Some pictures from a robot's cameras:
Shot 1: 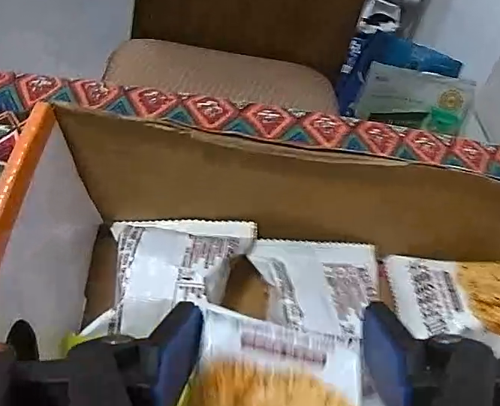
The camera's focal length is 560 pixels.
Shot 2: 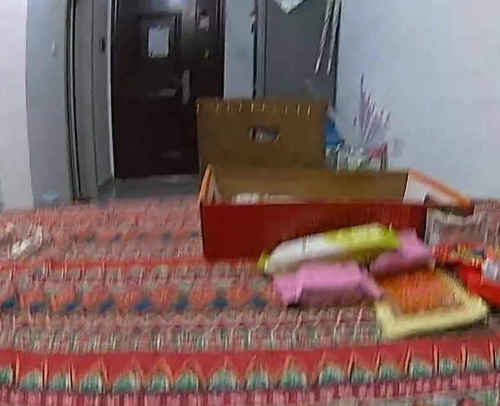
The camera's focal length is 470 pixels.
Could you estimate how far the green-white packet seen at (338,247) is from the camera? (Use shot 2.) About 46.4 cm from the camera.
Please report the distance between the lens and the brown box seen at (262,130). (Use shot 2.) That's 142.0 cm.
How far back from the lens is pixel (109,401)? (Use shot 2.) Close to 28.0 cm.
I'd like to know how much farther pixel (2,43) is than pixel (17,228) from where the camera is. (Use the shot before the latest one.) It's 143.1 cm deeper.
